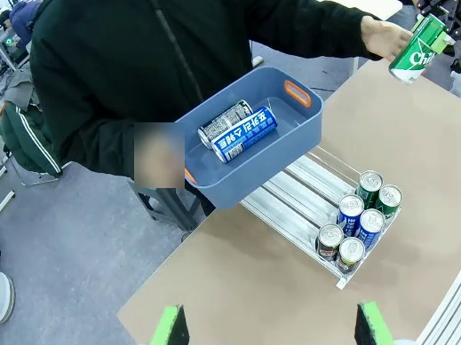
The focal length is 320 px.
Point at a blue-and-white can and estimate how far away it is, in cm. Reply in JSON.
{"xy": [248, 132], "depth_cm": 61.1}
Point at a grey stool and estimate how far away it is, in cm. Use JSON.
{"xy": [175, 213], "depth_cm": 162.6}
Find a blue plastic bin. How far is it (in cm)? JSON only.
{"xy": [226, 184], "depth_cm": 54.9}
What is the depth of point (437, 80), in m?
2.15
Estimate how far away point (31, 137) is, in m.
1.59
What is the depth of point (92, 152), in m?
0.57
